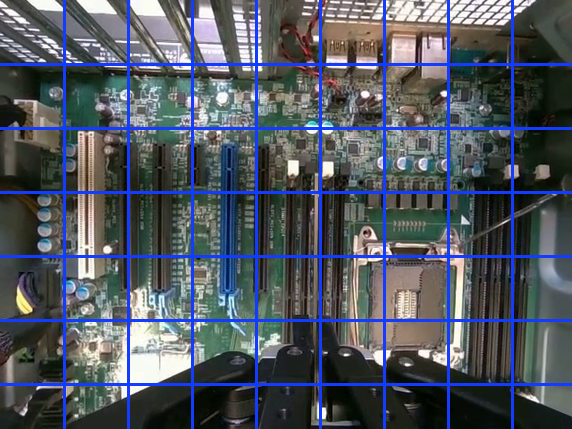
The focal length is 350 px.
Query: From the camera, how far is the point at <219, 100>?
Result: 0.217 meters
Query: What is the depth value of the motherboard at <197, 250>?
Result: 0.222 meters
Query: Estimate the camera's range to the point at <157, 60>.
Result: 0.195 meters
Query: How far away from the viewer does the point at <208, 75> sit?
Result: 0.217 meters
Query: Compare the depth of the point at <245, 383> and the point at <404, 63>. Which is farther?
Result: the point at <404, 63>
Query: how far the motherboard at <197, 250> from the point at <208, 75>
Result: 0.109 meters
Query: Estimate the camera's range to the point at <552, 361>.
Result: 0.224 meters
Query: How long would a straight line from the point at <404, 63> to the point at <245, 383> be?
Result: 0.184 meters
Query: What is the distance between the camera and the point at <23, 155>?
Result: 0.204 meters
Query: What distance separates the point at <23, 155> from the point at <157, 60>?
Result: 0.097 meters
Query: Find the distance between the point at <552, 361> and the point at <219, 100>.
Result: 0.269 meters
